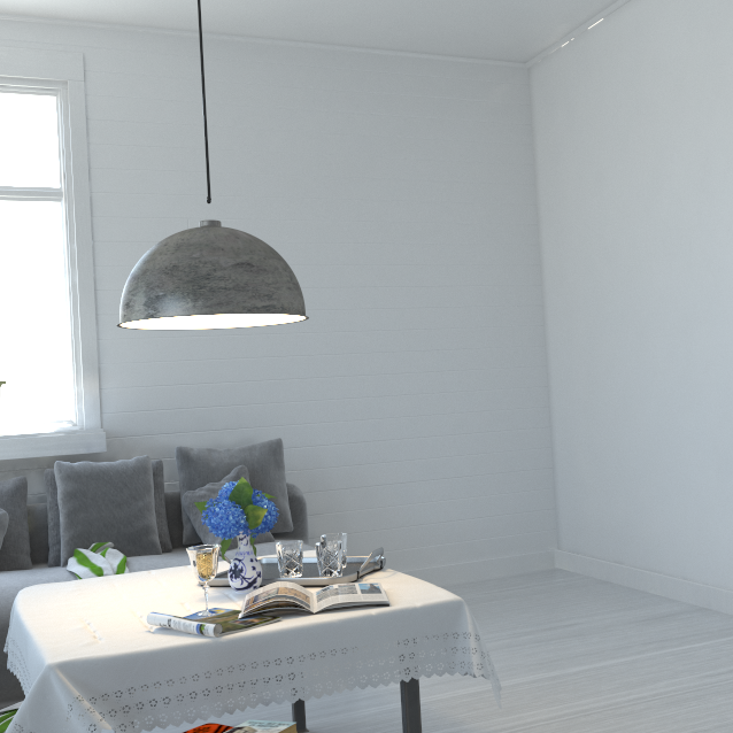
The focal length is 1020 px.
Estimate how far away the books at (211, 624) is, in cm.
281.9
